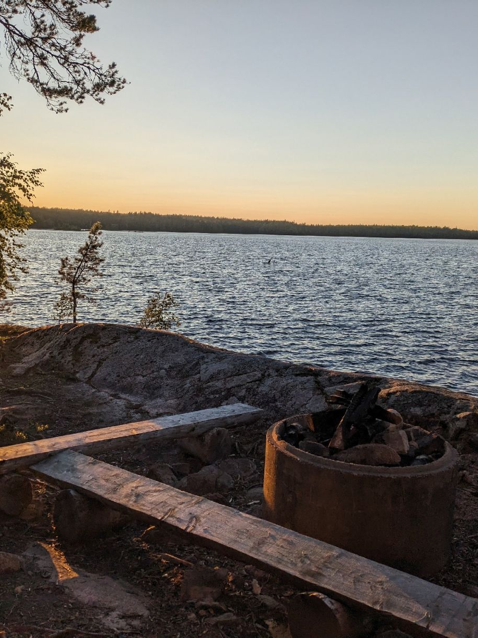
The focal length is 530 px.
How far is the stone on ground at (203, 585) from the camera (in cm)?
352.3
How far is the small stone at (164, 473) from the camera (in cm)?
537.9
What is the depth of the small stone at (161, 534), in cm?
428.9
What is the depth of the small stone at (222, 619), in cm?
323.4
